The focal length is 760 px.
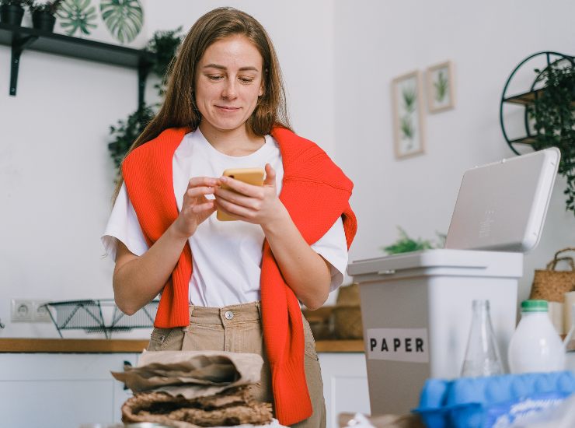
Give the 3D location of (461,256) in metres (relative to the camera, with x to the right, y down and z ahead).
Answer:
(0.25, 0.06, 1.09)

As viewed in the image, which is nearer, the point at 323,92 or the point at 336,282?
the point at 336,282

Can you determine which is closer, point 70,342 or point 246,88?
point 246,88

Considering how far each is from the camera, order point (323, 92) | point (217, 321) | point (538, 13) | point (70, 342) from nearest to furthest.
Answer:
1. point (217, 321)
2. point (70, 342)
3. point (538, 13)
4. point (323, 92)

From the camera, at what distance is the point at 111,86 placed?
323 centimetres

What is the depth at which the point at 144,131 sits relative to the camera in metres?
1.39

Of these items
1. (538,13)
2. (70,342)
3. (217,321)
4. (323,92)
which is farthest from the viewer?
(323,92)

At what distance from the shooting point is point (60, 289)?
3.00m

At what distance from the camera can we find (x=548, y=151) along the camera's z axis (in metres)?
1.20

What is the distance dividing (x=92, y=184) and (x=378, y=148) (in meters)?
1.29

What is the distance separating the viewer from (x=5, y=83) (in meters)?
2.97

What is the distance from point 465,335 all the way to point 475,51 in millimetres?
2194

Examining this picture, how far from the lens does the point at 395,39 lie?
347 centimetres

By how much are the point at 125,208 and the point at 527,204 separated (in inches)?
25.7

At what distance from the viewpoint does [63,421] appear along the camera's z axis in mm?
2336

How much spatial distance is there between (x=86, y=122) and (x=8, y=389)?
126 cm

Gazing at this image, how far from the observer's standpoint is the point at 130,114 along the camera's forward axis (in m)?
3.21

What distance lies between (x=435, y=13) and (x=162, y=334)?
8.01 feet

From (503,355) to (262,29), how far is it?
675 mm

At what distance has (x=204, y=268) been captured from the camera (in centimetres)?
122

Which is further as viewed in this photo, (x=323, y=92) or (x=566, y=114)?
(x=323, y=92)

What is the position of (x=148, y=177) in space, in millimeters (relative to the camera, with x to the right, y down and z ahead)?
(-234, -61, 1277)

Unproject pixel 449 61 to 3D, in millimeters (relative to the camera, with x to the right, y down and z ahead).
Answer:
(674, -636, 3170)
